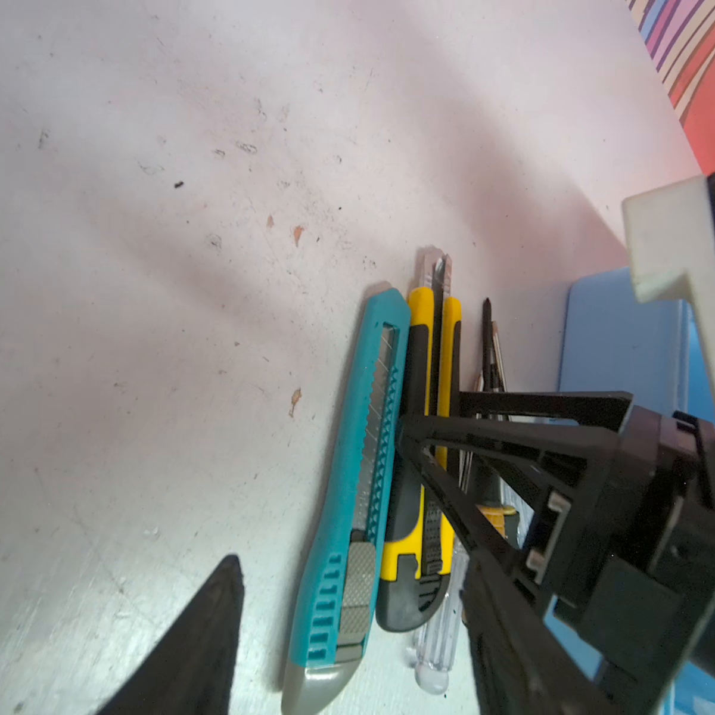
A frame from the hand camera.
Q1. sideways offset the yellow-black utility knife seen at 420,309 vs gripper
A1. right by 1.3 inches

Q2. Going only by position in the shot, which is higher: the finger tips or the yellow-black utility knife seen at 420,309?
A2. the yellow-black utility knife seen at 420,309

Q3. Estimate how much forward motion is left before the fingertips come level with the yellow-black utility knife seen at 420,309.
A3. 4.4 inches

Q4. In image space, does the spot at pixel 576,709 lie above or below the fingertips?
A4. below

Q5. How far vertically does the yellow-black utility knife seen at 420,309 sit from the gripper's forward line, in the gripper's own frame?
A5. up by 0.8 inches

